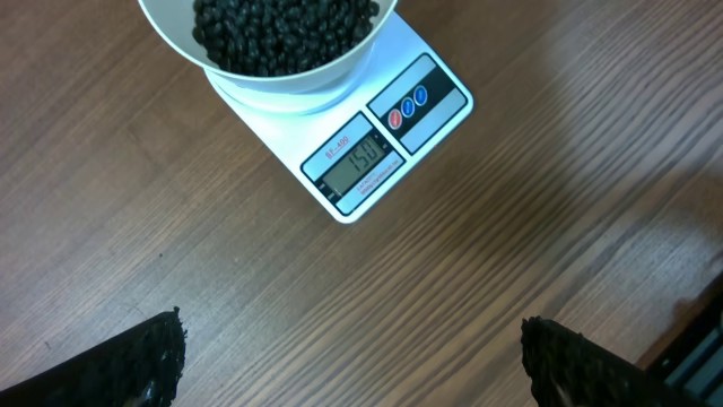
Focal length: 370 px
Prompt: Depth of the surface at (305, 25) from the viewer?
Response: 257 millimeters.

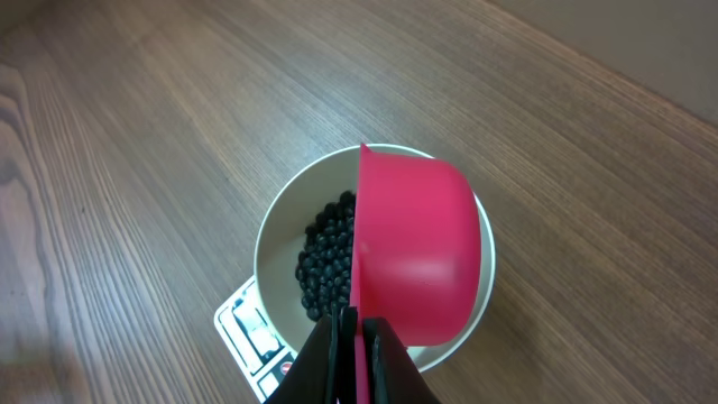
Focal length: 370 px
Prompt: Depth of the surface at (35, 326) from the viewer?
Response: 406 millimeters.

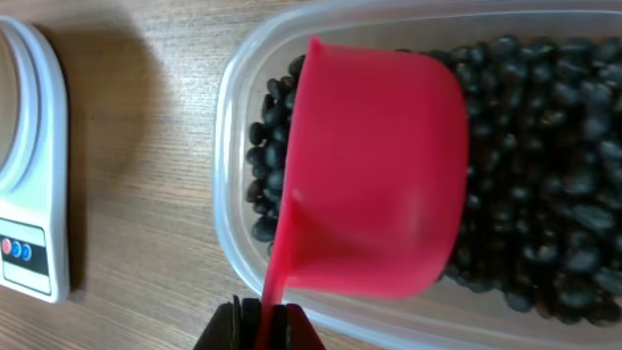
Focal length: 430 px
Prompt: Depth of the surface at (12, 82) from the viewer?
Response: 267 millimeters.

